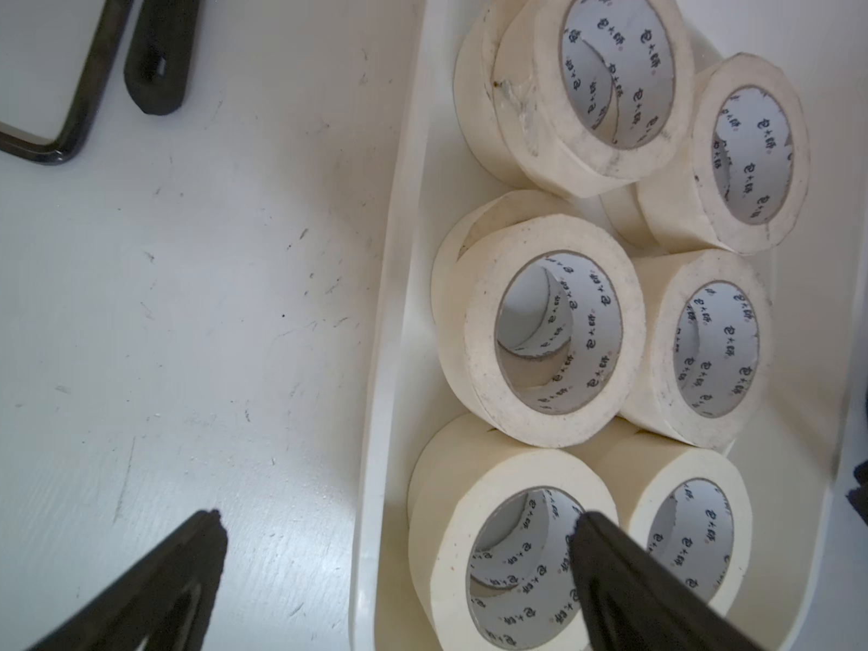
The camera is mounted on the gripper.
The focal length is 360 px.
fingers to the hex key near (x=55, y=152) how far About 22.8 centimetres straight-line.
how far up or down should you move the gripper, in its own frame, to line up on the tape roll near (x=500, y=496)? Move the gripper 6.2 centimetres down.
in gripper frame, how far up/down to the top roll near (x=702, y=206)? Shift 5.1 centimetres up.
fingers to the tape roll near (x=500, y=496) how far About 9.9 centimetres straight-line.
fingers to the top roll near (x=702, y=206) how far About 22.9 centimetres straight-line.
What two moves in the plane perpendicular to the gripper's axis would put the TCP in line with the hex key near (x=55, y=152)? Move the gripper 16.8 centimetres left and 7.8 centimetres up.
